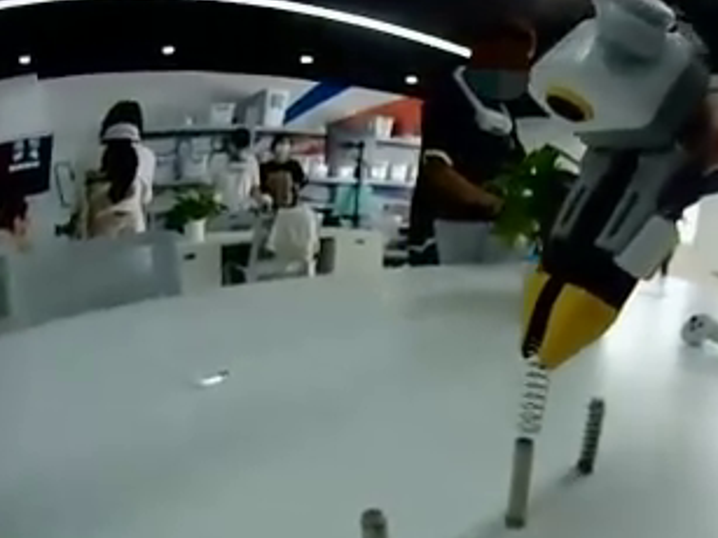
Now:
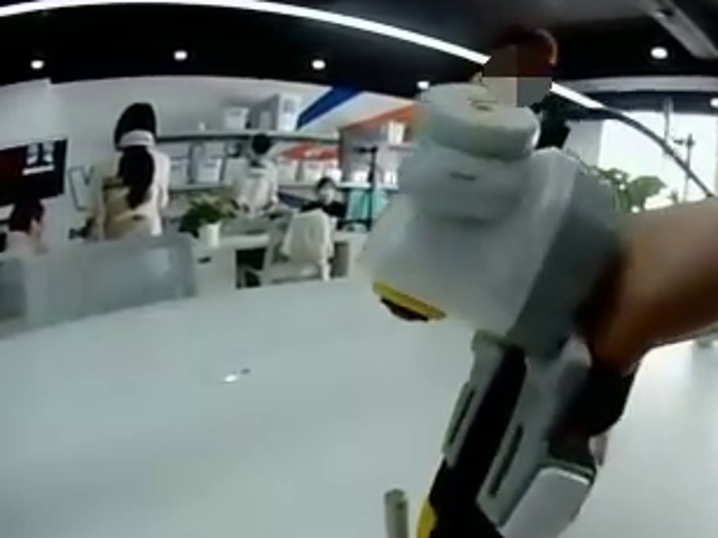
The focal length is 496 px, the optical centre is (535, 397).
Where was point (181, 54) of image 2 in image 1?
[169, 49]
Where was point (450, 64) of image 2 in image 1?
[435, 58]
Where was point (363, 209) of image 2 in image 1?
[350, 204]
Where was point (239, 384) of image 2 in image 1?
[222, 386]
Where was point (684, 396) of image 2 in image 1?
[673, 397]
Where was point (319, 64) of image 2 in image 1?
[307, 59]
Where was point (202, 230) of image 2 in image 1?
[187, 226]
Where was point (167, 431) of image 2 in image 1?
[146, 436]
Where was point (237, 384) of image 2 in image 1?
[220, 386]
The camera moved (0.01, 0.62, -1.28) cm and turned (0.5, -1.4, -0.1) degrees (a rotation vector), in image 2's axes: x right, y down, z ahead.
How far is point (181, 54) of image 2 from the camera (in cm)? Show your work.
In image 1: (169, 49)
Lens distortion: too large to triangulate
Depth ≈ 334.0 cm
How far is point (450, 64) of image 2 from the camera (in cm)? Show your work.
In image 1: (435, 58)
Lens distortion: too large to triangulate
Depth ≈ 467.6 cm
